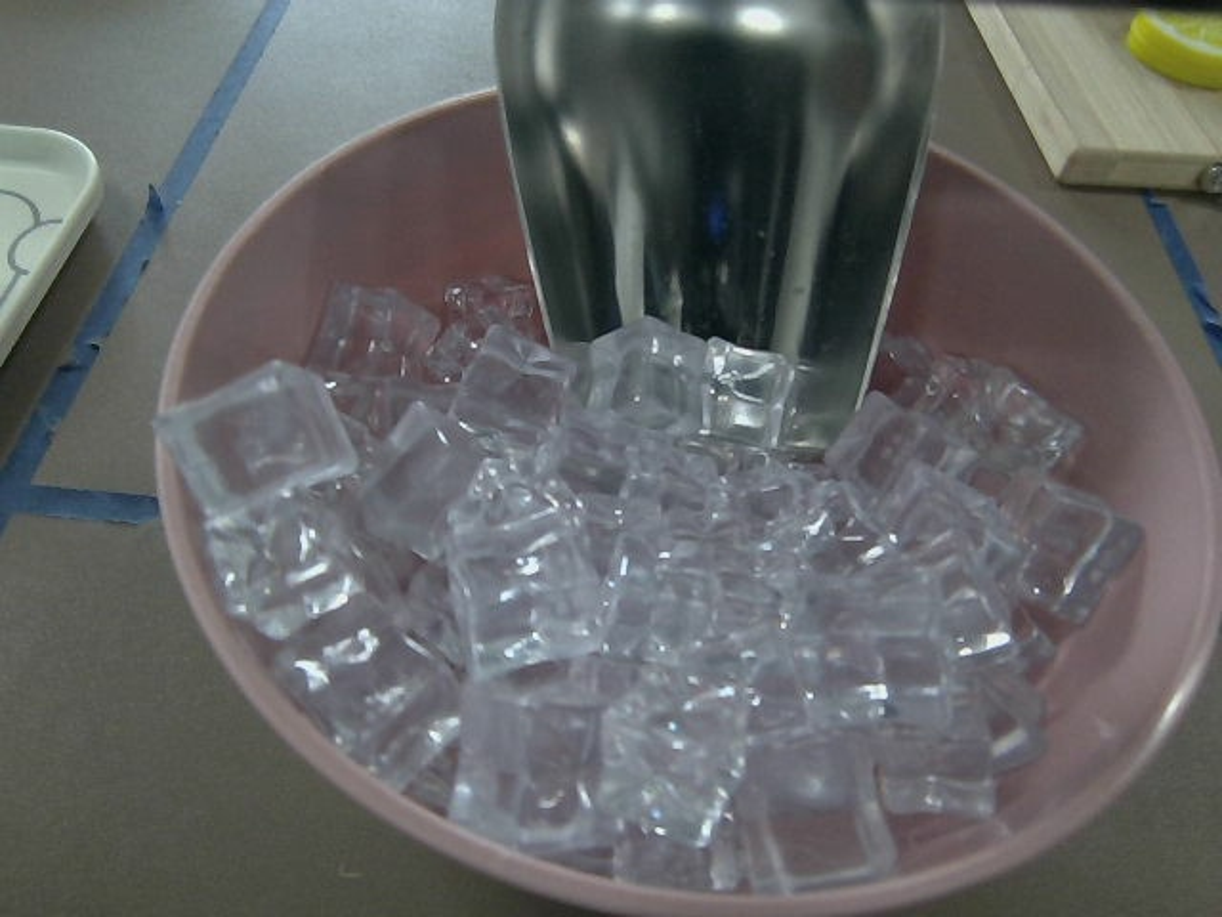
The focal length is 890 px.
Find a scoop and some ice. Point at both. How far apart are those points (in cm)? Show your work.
Scoop: pixel (684, 191), depth ~ 20.9 cm
Ice: pixel (260, 438), depth ~ 17.5 cm
Gap in the image plane ~ 10.5 cm
Depth gap = 20.9 - 17.5 = 3.4 cm
Total distance = sqrt(gap in the image plane**2 + depth gap**2) = sqrt(10.5**2 + 3.4**2) = 11.0 cm
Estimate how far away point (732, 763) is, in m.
0.160
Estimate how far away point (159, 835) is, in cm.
20.6
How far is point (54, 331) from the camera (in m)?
0.291
